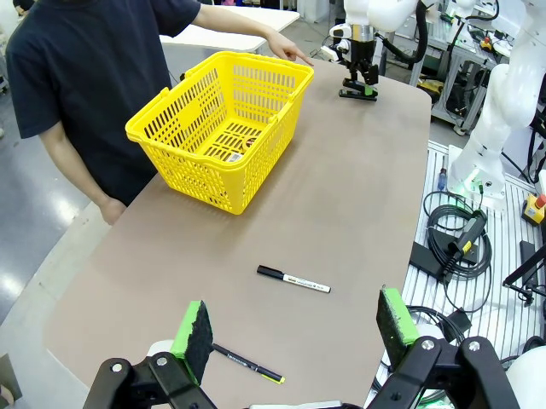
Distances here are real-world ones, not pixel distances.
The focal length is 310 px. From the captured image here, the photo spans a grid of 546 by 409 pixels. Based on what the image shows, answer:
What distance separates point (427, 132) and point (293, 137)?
40.4 cm

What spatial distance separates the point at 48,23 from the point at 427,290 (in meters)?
1.062

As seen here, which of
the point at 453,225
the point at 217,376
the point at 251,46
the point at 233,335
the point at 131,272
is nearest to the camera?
the point at 217,376

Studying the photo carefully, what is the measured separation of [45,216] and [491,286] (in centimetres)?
237.0

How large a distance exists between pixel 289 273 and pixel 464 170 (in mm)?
673

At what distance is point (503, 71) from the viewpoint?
595mm

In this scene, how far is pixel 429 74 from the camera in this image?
2.535m

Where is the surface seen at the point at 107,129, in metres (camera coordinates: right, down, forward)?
(-0.409, -0.195, 0.680)

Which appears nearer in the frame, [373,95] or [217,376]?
[217,376]

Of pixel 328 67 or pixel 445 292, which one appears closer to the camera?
pixel 445 292

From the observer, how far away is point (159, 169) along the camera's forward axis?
592 mm

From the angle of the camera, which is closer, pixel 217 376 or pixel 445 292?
pixel 217 376

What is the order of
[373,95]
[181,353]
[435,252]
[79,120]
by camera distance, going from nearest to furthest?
1. [181,353]
2. [79,120]
3. [435,252]
4. [373,95]

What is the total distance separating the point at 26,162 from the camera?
2.054 metres

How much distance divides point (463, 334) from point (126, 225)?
816mm

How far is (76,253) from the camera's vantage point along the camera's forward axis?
154.0 centimetres

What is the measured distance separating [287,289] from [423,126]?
0.642 m

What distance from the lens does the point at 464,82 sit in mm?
2130

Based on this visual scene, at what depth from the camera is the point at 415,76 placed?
2.078 m

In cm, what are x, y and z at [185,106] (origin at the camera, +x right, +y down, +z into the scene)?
(-19.0, -22.5, 64.3)

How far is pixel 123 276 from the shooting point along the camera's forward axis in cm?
55.0

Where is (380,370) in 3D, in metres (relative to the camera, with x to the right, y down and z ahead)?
(0.234, 0.347, 0.571)

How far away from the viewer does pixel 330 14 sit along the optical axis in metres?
3.550
